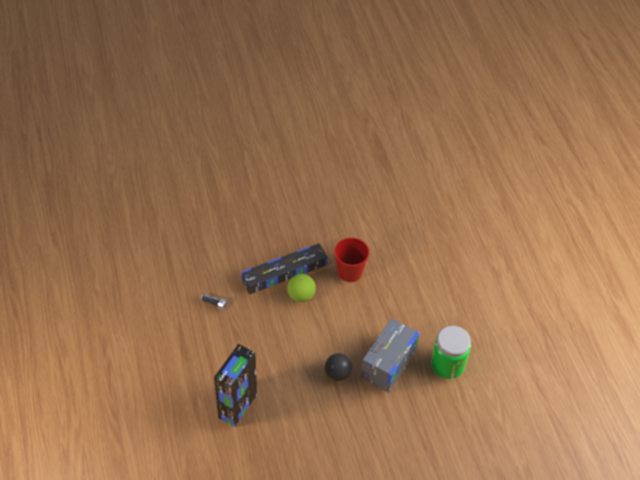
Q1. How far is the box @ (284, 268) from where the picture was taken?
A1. 2.32 meters

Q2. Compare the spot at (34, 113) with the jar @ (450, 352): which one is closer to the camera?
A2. the jar @ (450, 352)

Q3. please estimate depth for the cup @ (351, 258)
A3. 2.36 meters

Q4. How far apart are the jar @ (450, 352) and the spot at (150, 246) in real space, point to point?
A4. 0.72 meters

